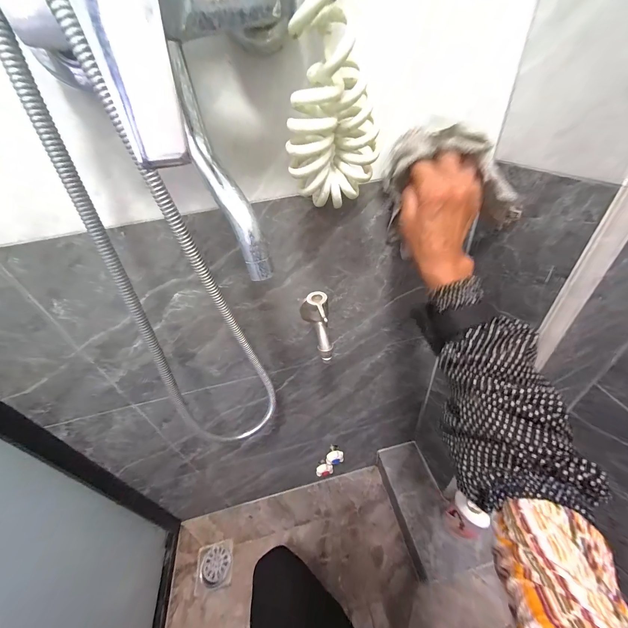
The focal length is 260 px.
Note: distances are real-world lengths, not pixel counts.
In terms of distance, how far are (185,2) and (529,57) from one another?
1.078 feet

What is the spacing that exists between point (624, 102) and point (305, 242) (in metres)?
0.304

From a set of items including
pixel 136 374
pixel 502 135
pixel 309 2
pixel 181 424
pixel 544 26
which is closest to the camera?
pixel 309 2

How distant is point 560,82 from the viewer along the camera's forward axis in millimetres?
251

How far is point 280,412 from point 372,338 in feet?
0.844

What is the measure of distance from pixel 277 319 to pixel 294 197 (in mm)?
187

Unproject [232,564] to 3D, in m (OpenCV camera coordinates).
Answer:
(-0.226, 0.693, 0.732)

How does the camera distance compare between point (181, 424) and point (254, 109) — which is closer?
point (254, 109)

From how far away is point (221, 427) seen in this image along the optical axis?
0.567 m

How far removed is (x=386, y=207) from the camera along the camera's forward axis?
350mm

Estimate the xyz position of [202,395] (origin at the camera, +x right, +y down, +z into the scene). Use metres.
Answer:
(-0.209, 0.153, 0.494)

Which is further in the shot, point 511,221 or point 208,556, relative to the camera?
point 208,556

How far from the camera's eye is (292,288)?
15.66 inches

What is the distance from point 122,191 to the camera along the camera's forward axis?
28.5 centimetres

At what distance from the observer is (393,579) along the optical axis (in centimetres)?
66.0

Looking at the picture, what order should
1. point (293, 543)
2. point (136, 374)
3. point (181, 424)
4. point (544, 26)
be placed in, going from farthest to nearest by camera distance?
point (293, 543), point (181, 424), point (136, 374), point (544, 26)

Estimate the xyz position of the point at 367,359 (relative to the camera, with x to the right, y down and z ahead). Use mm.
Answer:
(109, 93, 537)

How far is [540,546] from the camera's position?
0.189 metres

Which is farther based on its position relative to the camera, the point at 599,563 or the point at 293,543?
the point at 293,543

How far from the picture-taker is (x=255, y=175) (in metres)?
0.296

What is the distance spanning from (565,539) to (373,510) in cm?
71.8

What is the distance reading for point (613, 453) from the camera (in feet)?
1.303

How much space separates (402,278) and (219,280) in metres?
0.276
